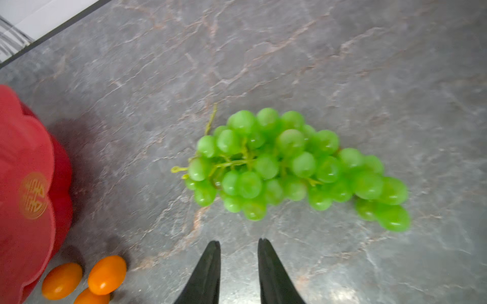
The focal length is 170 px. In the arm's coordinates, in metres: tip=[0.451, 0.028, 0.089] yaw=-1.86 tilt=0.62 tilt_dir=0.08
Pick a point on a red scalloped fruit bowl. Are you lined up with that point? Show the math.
Red scalloped fruit bowl: at (36, 206)
Going straight down, the gripper lands at: (256, 214)
Gap right in the picture ≈ -0.298 m
Gap up in the picture ≈ -0.003 m
Picture right, in the arm's axes = (cos(yaw), sin(yaw)) = (cos(-1.86), sin(-1.86)) = (-0.285, -0.958)
Picture up, in the arm's axes = (-sin(yaw), cos(yaw)) = (0.958, -0.285)
Move = gap right × picture right + gap up × picture up = -0.298 × (-0.285, -0.958) + (-0.003) × (0.958, -0.285) = (0.082, 0.286) m
Target = tip + move = (0.451, 0.028) + (0.082, 0.286) = (0.533, 0.314) m
Distance to move = √(0.082² + 0.286²) = 0.298 m
Lined up (within 0.02 m)? 0.298 ≥ 0.02, so no
